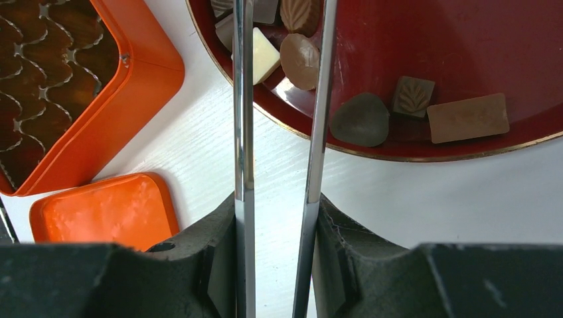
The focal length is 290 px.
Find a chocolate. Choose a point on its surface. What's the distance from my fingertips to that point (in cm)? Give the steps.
Where the fingertips would meet: at (276, 192), depth ~ 15.0 cm
Chocolate: at (299, 55), depth ~ 17.9 cm
Forward = object depth - fingertip depth = 17.9 - 15.0 = 2.9 cm
Right of the fingertips ~ 1.4 cm
Down from the fingertips ~ -8.2 cm
Distance = sqrt(forward**2 + right**2 + down**2) = sqrt(2.9**2 + 1.4**2 + (-8.2)**2) = 8.8 cm
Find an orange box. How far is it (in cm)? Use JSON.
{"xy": [145, 83], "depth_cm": 20.2}
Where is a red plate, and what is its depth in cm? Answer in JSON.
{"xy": [479, 46], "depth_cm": 16.0}
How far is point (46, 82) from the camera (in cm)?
24.0
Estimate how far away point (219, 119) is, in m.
0.226
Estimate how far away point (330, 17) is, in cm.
9.3
